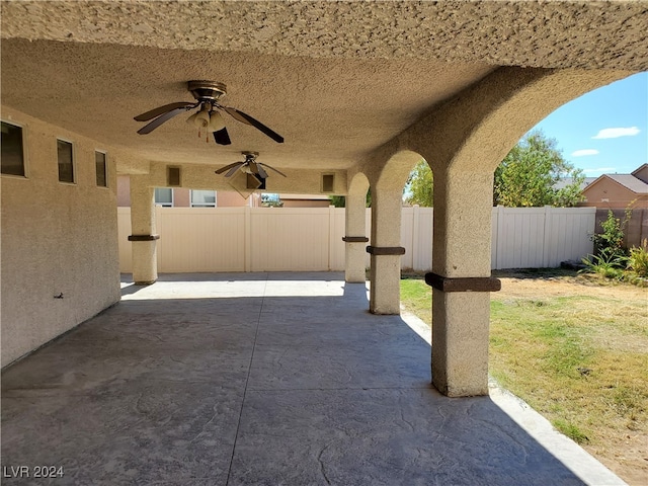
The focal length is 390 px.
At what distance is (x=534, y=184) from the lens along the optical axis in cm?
1611

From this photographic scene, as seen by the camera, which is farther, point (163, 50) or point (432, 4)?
point (163, 50)

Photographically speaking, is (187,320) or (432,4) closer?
(432,4)

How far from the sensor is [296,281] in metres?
9.57

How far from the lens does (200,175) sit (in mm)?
8953

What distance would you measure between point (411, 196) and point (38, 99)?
696 inches

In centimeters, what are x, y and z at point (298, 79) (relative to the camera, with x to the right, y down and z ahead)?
(-21, -130, 308)

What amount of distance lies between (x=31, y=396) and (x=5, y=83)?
2.77 m

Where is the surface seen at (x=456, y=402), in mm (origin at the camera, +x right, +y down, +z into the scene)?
(1203, 1452, 3520)

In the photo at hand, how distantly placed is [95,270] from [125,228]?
4729 millimetres

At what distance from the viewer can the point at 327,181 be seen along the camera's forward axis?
948 centimetres

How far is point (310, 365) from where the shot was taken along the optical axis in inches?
172

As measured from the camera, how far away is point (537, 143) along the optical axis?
68.4 feet

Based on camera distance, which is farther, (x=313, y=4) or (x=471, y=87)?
(x=471, y=87)

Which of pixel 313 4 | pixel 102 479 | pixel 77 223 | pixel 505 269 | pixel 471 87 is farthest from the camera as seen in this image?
pixel 505 269

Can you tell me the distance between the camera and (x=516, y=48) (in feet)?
4.77

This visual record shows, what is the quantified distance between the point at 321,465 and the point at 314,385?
1.23 m

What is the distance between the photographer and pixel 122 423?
3.11m

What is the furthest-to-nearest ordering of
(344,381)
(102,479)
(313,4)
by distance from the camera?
1. (344,381)
2. (102,479)
3. (313,4)

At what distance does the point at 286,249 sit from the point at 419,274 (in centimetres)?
389

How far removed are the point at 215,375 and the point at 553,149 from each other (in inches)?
1006

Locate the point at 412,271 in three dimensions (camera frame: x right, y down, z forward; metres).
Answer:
(2.58, 0.84, 11.26)

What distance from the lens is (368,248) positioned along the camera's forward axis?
651 centimetres
